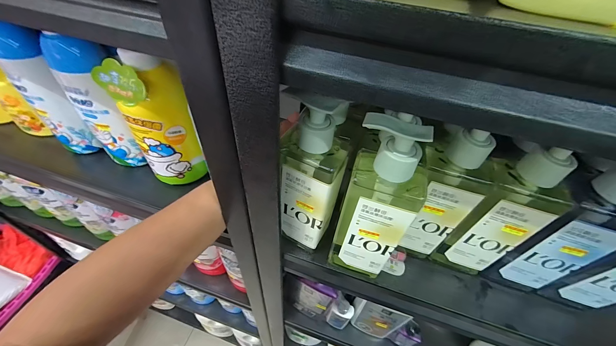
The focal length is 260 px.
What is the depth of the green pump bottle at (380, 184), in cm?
27.7
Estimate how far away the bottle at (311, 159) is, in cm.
28.5
